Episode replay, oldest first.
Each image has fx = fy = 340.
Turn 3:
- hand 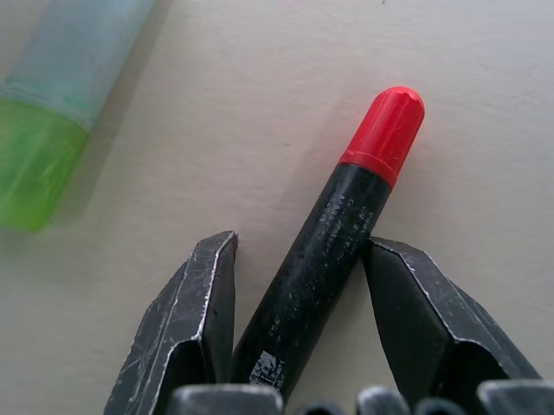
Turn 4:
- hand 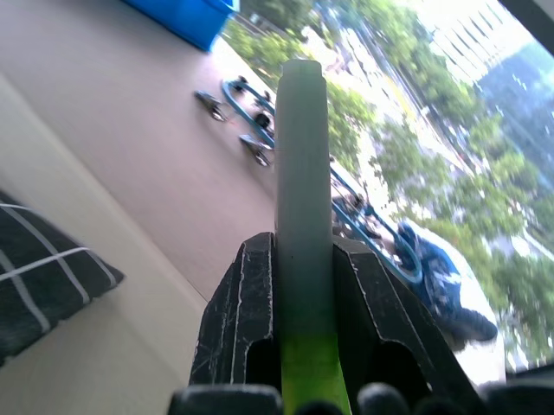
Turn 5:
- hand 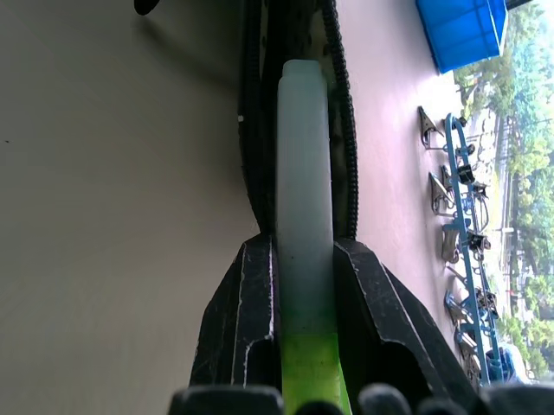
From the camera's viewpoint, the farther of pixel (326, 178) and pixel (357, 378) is pixel (326, 178).
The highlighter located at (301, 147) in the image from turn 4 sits 9.5 cm from the camera.
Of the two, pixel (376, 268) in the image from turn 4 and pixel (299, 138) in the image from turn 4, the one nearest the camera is pixel (376, 268) in the image from turn 4.
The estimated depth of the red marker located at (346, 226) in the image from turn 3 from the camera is 9.4 cm.
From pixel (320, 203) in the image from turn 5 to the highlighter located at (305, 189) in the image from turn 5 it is 0.5 cm.
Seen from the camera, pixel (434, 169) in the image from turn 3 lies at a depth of 11.6 cm.
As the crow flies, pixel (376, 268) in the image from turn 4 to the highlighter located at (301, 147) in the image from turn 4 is 3.9 cm.
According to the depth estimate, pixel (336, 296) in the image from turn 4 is 8.3 cm from the camera.
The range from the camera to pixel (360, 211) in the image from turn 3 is 9.5 cm.
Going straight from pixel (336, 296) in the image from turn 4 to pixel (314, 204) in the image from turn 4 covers 2.4 cm.
